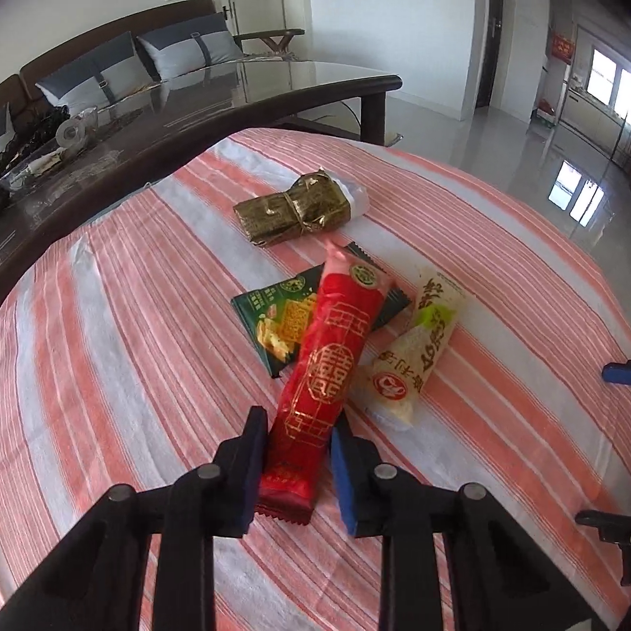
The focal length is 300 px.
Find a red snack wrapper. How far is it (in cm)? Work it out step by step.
Position in the image: (353, 290)
Endpoints: (290, 376), (346, 394)
Size in pixels = √((346 - 290)² + (394 - 376)²) = 59 px
Physical size ≈ 2.4 cm
Depth = focal length · physical size / size in pixels = 300 · 2.4 / 59 = 12.2 cm
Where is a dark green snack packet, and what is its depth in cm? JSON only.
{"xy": [275, 314], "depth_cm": 15.2}
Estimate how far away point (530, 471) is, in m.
0.110
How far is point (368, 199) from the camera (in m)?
0.193
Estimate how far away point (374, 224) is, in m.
0.206
